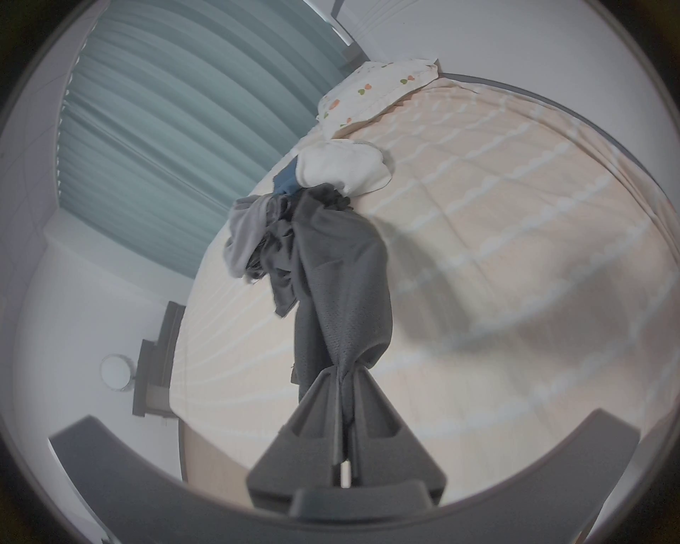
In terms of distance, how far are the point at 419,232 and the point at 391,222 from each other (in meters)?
0.053

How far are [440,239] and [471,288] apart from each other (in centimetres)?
7.1

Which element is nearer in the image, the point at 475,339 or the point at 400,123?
the point at 475,339

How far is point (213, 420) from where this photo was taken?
37.7cm

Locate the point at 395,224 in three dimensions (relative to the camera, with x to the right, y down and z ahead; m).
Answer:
(0.082, -0.070, 0.260)

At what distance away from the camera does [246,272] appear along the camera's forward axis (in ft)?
1.450

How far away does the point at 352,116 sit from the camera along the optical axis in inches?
17.54

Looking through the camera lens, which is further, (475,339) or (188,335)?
(188,335)

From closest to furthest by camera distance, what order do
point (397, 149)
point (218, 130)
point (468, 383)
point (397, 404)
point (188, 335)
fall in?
point (468, 383) < point (397, 404) < point (397, 149) < point (188, 335) < point (218, 130)

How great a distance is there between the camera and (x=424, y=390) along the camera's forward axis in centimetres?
15.2

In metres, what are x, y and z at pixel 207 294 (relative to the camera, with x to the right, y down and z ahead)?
(-0.699, 0.117, 0.844)

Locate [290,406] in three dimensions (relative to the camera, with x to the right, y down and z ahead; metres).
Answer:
(-0.076, 0.211, 0.245)

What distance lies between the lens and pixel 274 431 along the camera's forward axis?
0.242m

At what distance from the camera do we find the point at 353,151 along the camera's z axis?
0.966 ft

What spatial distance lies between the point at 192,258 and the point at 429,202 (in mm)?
2878

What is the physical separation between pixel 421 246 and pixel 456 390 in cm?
16.4

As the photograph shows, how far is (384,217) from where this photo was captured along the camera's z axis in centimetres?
27.9

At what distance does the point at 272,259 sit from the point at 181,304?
290.9cm

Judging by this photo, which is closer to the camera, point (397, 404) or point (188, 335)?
point (397, 404)

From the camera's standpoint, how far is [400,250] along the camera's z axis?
0.237m

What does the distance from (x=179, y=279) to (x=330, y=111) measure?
10.161 feet

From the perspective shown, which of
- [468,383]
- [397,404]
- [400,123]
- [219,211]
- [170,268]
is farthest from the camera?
[170,268]

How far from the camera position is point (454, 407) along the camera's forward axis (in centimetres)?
12.7
